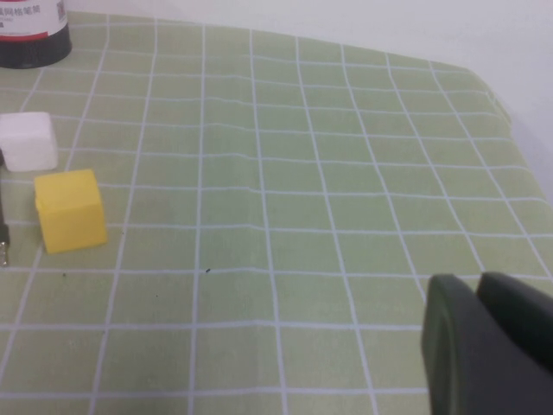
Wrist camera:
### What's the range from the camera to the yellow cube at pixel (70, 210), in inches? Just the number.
12.3

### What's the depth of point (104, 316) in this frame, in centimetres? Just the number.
29.8

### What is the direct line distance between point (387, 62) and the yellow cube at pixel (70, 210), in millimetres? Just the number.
412

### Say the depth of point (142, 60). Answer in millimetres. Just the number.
523

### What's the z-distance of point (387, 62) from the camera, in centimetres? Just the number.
59.1

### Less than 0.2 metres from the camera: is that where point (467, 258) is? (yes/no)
No.

